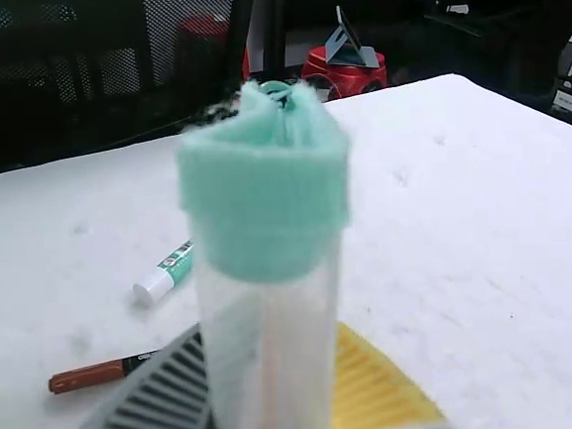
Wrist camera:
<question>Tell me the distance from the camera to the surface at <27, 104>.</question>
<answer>Approximately 54.7 centimeters</answer>
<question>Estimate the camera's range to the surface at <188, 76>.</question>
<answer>Approximately 64.9 centimeters</answer>
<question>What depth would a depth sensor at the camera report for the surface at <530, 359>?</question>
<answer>Approximately 29.7 centimeters</answer>
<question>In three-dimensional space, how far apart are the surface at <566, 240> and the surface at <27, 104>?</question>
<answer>Approximately 60.2 centimeters</answer>
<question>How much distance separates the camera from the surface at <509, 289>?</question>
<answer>Approximately 34.6 centimeters</answer>
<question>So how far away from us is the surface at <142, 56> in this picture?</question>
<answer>Approximately 58.1 centimeters</answer>
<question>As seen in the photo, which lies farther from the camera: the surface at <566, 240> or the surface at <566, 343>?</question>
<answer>The surface at <566, 240></answer>
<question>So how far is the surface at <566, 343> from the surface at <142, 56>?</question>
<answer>Approximately 55.1 centimeters</answer>
